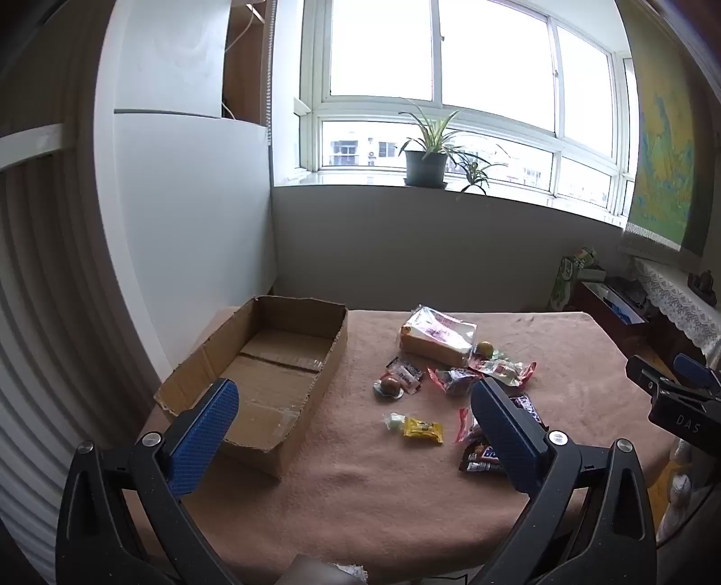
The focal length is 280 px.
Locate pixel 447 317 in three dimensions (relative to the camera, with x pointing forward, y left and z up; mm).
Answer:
(432, -149, -31)

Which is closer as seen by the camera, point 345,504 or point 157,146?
point 345,504

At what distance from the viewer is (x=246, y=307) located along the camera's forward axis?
418 millimetres

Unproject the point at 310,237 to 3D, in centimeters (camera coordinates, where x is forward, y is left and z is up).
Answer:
(89.0, 14.9, 20.3)

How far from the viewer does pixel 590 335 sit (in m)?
0.431

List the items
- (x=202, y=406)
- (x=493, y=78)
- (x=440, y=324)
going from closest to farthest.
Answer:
(x=202, y=406)
(x=440, y=324)
(x=493, y=78)

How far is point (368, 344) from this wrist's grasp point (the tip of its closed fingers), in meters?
0.309

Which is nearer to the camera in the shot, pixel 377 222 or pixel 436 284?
pixel 377 222

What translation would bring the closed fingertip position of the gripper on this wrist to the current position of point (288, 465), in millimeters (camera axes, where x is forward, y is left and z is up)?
(113, 69, -138)

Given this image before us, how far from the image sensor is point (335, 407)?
0.322 metres

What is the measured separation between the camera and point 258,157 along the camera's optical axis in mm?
682

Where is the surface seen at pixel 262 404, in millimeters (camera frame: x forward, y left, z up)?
(316, 116, -132)

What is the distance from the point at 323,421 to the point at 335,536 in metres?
0.142

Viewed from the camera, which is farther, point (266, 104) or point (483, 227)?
point (483, 227)

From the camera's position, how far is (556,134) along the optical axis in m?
1.245

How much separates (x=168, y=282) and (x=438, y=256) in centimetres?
80.5

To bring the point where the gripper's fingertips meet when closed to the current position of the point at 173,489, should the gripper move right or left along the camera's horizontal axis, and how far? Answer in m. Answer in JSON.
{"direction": "left", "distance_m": 0.052}

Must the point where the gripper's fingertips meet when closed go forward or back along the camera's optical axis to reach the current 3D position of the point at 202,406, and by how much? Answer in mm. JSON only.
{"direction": "back", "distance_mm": 48}

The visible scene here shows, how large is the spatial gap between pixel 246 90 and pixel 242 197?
15.27 inches

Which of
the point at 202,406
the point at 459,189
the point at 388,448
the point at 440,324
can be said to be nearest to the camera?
the point at 202,406

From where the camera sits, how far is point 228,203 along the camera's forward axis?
21.45 inches

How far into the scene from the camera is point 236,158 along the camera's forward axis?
549 millimetres

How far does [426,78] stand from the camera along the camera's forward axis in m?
1.186

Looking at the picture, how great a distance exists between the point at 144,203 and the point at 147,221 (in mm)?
26

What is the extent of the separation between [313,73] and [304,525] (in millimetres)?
1756

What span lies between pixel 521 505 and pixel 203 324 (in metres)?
0.562

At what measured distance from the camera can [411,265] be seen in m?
0.930
